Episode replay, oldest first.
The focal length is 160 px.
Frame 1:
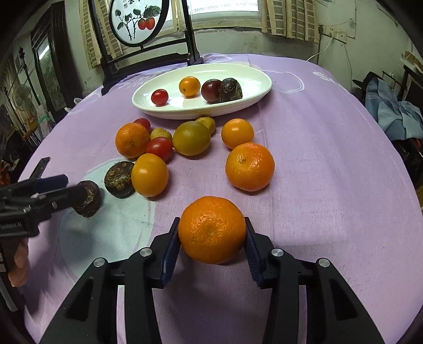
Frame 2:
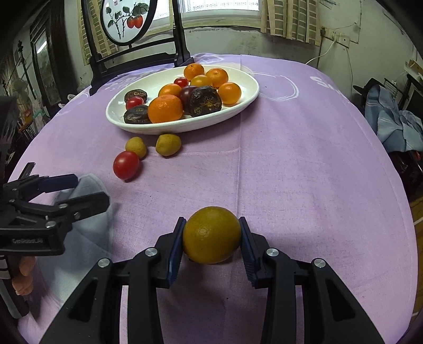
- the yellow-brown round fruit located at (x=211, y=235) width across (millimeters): 37
